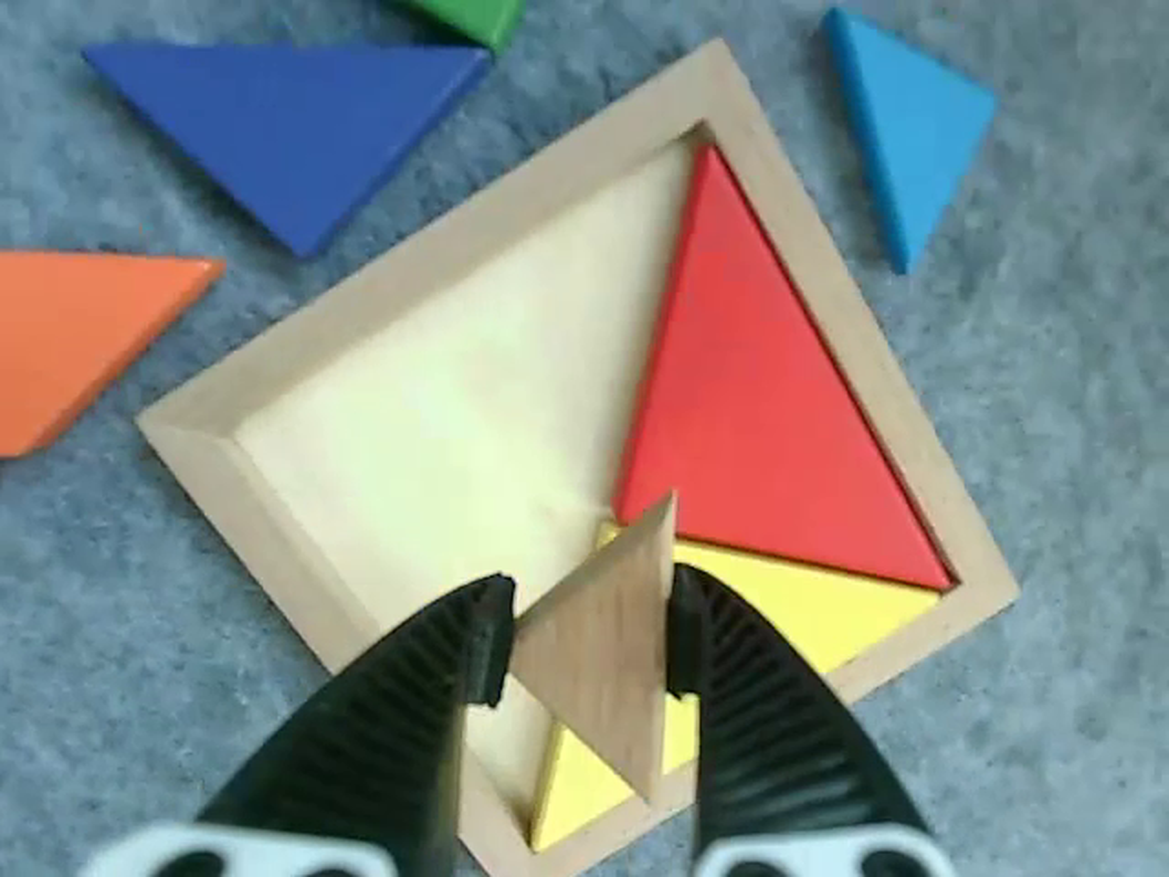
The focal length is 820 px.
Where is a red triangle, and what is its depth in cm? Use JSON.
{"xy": [758, 421], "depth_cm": 15.2}
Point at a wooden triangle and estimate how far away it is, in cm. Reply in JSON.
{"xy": [601, 649], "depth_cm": 11.3}
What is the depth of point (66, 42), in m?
0.139
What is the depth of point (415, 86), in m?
0.137
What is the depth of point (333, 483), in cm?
15.4
